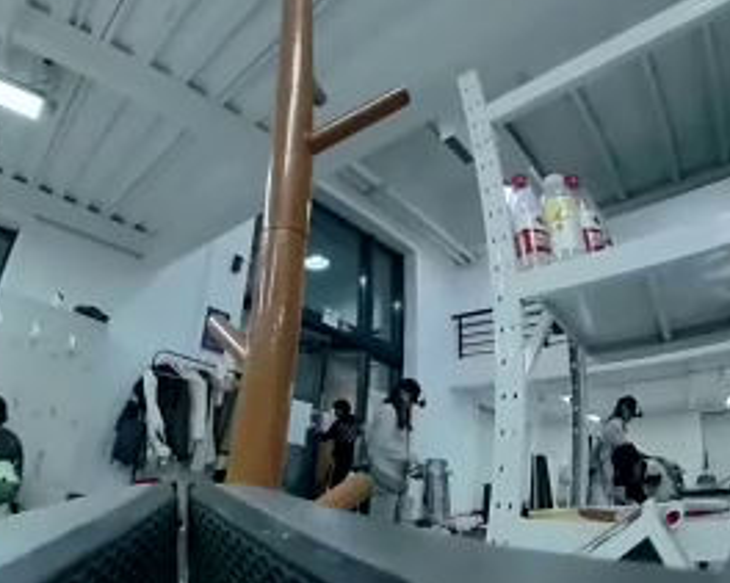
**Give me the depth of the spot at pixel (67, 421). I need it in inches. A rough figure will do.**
~91 inches

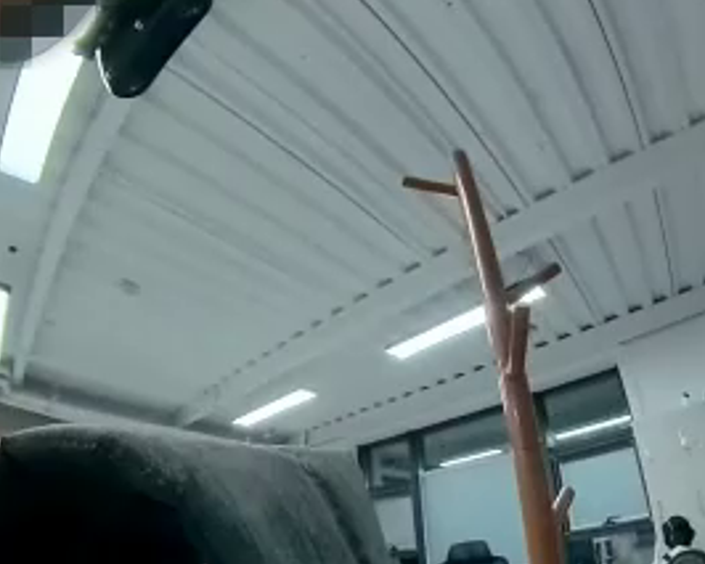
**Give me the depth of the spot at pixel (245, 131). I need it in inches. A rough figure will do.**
~75 inches

